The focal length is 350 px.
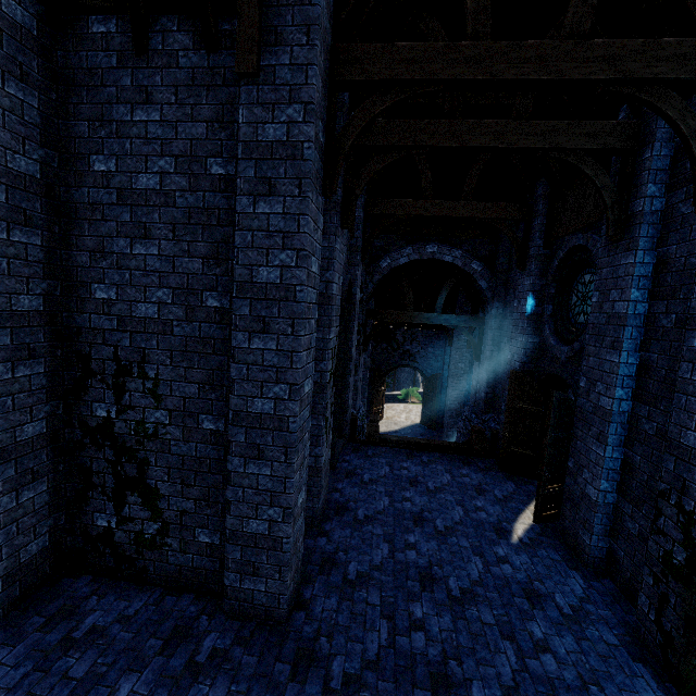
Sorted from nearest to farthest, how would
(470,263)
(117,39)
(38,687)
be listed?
1. (38,687)
2. (117,39)
3. (470,263)

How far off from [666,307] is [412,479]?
5.84 metres

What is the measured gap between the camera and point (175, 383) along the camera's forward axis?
14.5 ft

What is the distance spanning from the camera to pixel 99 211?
4324 millimetres

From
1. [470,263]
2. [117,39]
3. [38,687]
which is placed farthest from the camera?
[470,263]

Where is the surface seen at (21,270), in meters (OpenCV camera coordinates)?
(-3.76, -0.90, 4.01)

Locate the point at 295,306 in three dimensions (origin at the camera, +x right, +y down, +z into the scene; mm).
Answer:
(-583, -463, 3850)

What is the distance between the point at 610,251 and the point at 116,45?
744cm

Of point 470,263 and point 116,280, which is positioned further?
point 470,263

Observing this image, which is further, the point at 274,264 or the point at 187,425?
the point at 187,425

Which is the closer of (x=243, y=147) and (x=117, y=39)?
(x=243, y=147)

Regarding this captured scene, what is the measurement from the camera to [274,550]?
4.18 metres

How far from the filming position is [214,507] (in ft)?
14.9

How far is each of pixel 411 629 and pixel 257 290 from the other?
4.56 metres

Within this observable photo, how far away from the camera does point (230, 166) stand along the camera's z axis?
4.07 m

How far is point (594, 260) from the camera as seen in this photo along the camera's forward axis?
22.4ft

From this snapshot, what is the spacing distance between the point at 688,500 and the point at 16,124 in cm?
854

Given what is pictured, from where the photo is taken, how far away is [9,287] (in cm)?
390

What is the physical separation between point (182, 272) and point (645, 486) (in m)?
6.89

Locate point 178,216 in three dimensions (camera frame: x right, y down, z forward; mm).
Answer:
(-2044, -1584, 4207)

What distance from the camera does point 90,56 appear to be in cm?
414

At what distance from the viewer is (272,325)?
154 inches

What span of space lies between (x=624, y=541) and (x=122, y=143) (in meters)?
8.78
